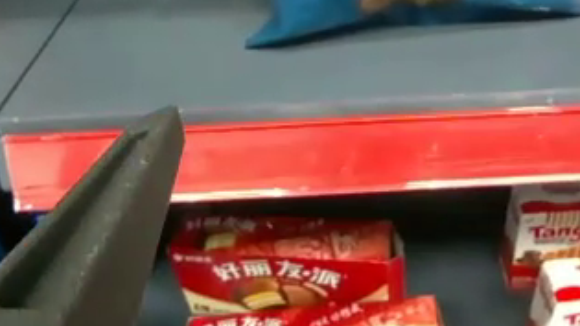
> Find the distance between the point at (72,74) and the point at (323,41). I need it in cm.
I get 14.7 cm.
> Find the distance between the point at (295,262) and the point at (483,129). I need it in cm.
I get 37.9 cm.
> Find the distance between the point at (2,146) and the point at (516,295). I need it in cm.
I get 55.8 cm.
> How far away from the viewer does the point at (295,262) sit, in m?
About 0.647 m.
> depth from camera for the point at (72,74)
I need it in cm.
About 37.1 cm from the camera.
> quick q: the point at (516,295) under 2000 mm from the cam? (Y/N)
Y
